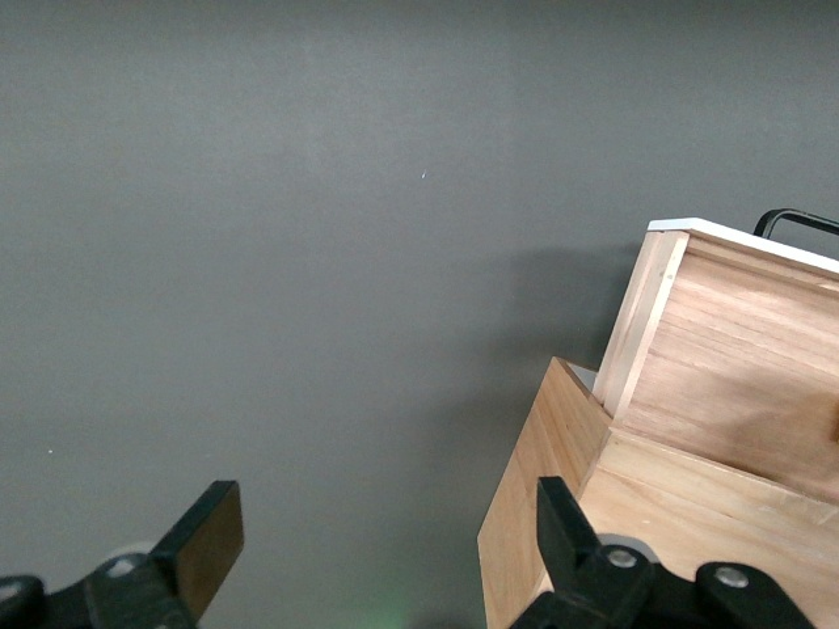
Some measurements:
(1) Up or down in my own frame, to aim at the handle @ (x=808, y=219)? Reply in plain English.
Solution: In this camera frame, the fingers aim at the handle @ (x=808, y=219) once they move up.
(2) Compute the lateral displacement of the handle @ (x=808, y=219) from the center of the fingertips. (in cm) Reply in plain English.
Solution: The off-center distance of the handle @ (x=808, y=219) from the gripper centerline is 32.4 centimetres to the right.
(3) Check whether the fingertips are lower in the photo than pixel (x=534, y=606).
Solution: No.
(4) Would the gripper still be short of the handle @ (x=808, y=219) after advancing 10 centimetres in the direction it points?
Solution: Yes.
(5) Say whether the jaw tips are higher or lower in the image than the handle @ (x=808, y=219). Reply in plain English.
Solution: In the image, the jaw tips appear lower than the handle @ (x=808, y=219).
